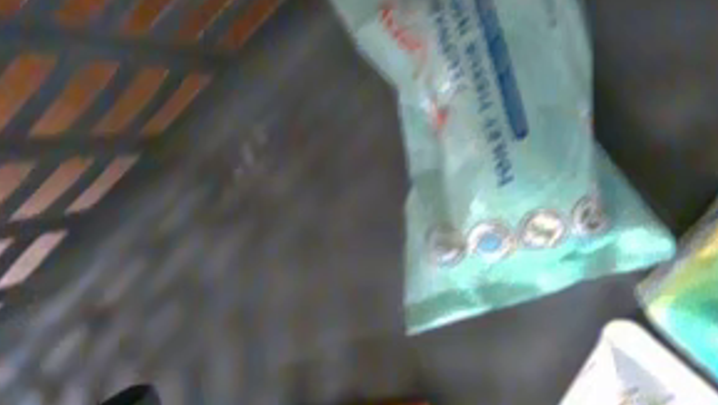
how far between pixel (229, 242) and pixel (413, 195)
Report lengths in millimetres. 77 millimeters
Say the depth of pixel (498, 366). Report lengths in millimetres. 273 millimeters
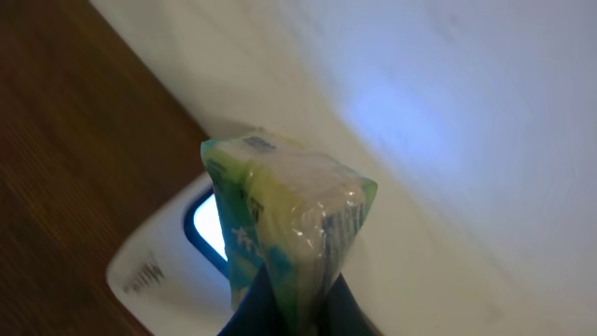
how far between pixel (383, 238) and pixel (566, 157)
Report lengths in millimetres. 125 millimeters
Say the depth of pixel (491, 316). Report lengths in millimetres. 218 millimeters
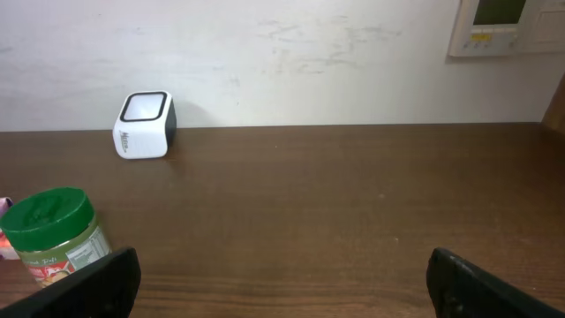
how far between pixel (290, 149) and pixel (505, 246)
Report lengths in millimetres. 338 millimeters
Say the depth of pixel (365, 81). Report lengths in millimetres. 579 millimeters
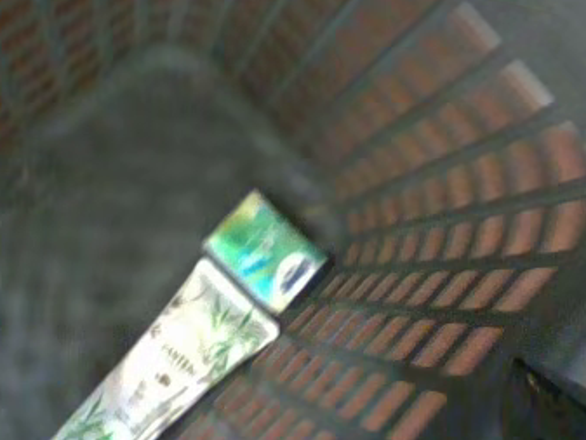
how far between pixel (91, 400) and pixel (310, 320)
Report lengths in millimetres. 156 millimeters
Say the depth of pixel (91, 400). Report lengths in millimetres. 367 millimeters
